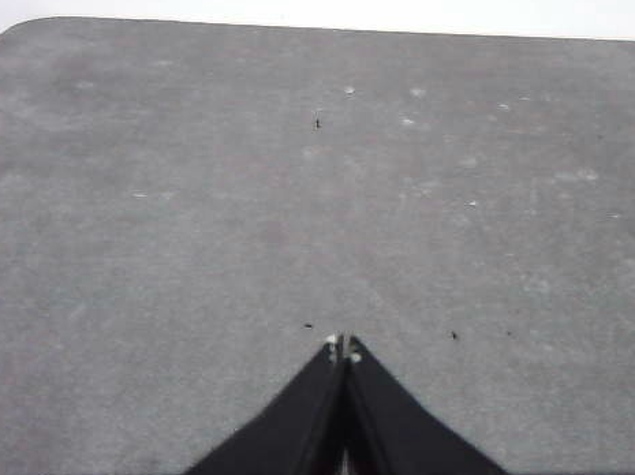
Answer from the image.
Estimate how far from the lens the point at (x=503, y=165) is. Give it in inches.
approximately 18.4 in
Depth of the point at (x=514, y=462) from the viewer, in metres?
approximately 0.251 m
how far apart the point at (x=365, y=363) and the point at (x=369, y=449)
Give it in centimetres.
approximately 2.7 cm
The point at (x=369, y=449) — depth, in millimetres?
approximately 90 mm
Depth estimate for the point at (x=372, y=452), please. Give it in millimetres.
approximately 88 mm
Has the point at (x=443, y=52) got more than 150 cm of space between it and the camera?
no
